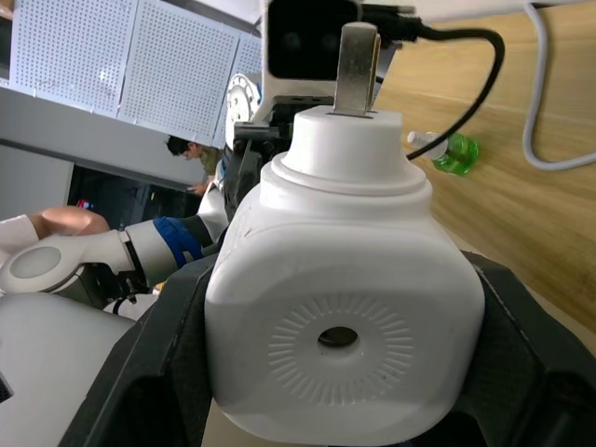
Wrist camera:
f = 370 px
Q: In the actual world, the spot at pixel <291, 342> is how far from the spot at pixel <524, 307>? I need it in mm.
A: 45
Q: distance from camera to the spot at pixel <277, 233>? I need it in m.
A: 0.066
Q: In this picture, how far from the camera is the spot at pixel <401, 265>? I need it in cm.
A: 6.6
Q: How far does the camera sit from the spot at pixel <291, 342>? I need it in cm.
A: 7.3
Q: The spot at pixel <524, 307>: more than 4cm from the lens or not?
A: yes
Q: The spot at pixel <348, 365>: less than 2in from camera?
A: no
